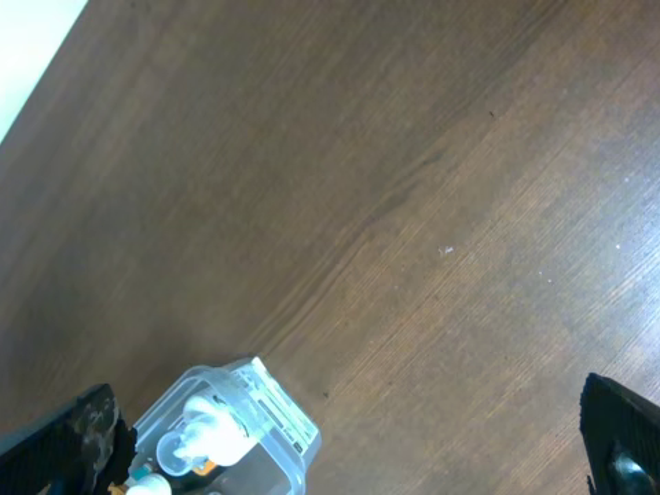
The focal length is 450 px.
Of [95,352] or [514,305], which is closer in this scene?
[514,305]

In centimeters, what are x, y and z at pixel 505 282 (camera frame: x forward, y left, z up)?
(38.3, -15.1, -3.0)

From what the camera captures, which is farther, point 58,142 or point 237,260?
point 58,142

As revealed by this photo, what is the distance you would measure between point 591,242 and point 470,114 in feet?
0.486

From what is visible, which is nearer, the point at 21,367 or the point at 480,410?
the point at 480,410

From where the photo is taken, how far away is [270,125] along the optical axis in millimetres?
441

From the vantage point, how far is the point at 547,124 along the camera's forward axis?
375 millimetres

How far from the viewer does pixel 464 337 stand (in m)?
0.392

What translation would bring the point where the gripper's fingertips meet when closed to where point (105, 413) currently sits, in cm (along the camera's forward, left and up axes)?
(-0.9, 4.4, 0.2)

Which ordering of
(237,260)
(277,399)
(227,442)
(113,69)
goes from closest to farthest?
(227,442) < (277,399) < (237,260) < (113,69)

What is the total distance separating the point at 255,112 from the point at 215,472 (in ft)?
1.155

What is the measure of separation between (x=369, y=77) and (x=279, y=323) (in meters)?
0.249

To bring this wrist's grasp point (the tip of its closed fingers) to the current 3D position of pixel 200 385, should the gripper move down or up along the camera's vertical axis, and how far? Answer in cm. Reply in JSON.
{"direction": "down", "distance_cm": 7.5}

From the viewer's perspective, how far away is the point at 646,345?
35.6cm

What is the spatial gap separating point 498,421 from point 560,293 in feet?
0.401

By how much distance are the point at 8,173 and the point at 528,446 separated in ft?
2.058

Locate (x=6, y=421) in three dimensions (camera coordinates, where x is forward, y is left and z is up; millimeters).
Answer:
(527, 385, -207)

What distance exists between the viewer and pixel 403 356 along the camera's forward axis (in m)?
0.406

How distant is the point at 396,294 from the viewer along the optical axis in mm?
408

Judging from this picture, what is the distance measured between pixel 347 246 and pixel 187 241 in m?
0.170

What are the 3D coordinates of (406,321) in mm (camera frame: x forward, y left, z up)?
(405, -69, -67)

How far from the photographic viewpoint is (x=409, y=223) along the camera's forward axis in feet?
1.329

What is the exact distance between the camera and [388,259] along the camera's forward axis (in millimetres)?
410

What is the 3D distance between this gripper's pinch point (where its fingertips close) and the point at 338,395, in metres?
0.343

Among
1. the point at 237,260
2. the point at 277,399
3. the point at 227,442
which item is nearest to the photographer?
the point at 227,442

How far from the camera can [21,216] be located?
523 millimetres

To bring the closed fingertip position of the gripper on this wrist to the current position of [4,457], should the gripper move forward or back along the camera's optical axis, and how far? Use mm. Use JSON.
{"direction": "back", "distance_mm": 29}
